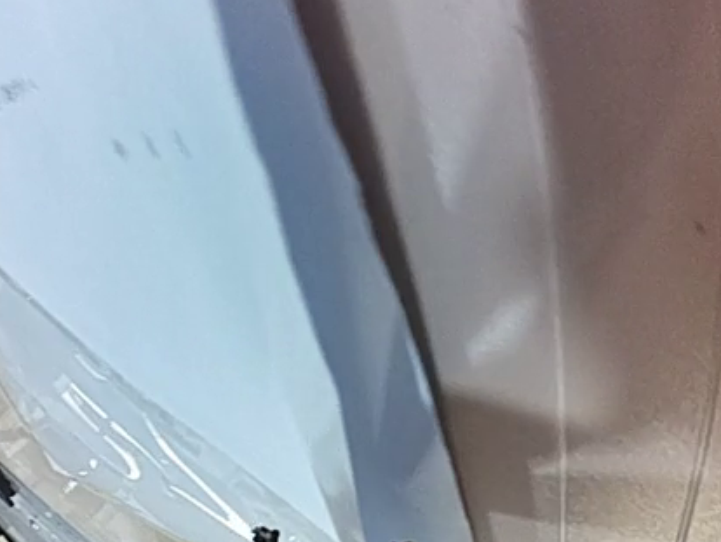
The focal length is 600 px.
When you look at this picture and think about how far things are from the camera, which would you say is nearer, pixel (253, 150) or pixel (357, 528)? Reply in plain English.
Of pixel (253, 150) and pixel (357, 528), the camera is closer to pixel (253, 150).
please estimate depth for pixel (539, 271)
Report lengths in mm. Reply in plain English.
From the viewpoint of this photo, pixel (539, 271) is 70 mm away.
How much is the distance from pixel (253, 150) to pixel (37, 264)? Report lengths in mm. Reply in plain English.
Pixel (253, 150) and pixel (37, 264) are 86 mm apart.
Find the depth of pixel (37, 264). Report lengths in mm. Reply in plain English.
Along the camera's viewing axis, pixel (37, 264) is 133 mm out.
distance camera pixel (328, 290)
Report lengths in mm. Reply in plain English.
The camera is separated from pixel (328, 290) by 87 mm.
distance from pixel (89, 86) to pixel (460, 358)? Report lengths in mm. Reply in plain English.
The direct distance between pixel (89, 86) and pixel (460, 358) works out to 72 mm.
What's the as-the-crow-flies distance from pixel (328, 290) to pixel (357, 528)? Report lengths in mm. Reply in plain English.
The segment joining pixel (328, 290) and pixel (357, 528) has a length of 67 mm.
